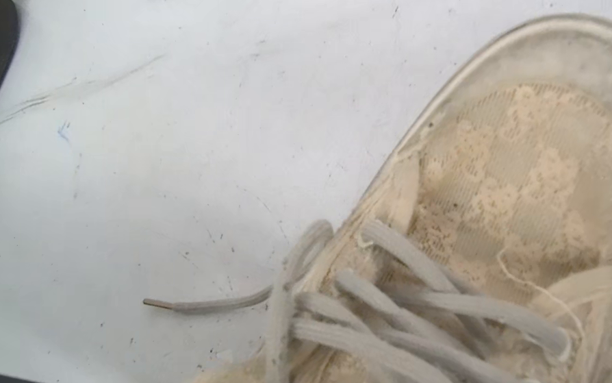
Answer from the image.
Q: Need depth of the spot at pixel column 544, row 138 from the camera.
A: 13.6cm.
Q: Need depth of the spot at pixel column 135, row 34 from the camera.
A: 33.3cm.
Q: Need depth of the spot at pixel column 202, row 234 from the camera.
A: 23.8cm.
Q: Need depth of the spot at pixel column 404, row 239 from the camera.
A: 12.4cm.
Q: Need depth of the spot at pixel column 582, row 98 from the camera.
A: 13.6cm.
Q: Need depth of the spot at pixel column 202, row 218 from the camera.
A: 24.2cm.
